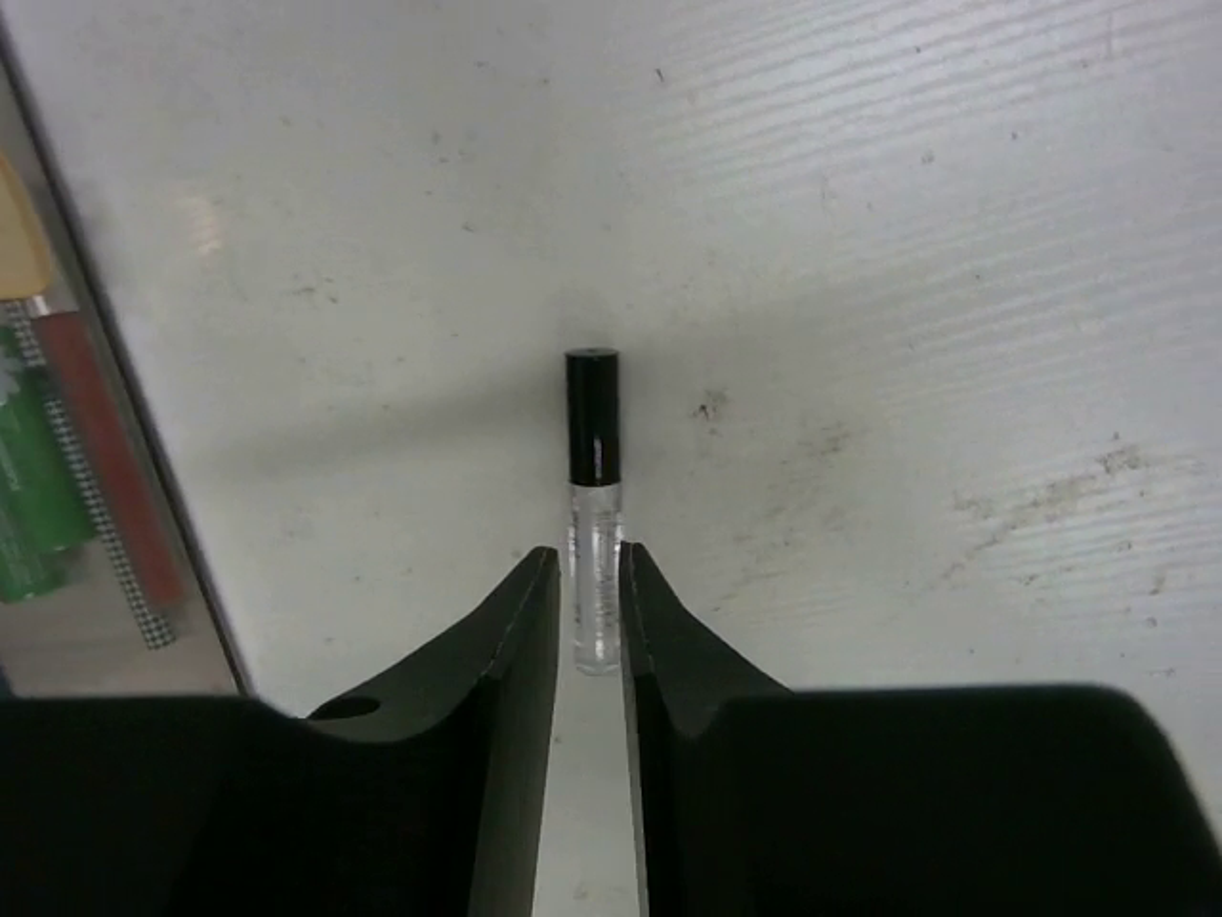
Suppose you stand behind the camera facing the same way. Which shoulder, right or left, is the green tube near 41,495 farther from?
=> right
Placing cropped thumbnails of the black cap near 592,371 and the green tube side by side in their original left-to-right order, which would be at the left end, the black cap near 592,371 or the green tube?
=> the green tube
